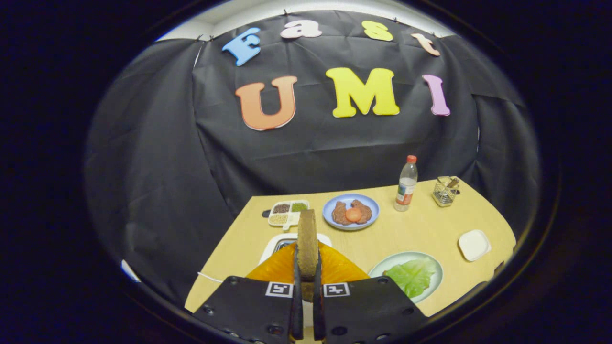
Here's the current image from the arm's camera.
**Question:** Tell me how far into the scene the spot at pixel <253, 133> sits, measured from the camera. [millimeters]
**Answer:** Somewhere near 734 mm.

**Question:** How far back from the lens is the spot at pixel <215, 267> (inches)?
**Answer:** It's roughly 13.2 in from the lens.

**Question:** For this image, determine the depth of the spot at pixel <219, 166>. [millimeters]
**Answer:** 781 mm from the camera.

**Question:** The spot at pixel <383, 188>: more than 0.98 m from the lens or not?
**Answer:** no

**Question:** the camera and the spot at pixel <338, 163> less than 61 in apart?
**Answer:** yes

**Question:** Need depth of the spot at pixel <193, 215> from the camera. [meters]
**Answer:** Maybe 0.602 m.

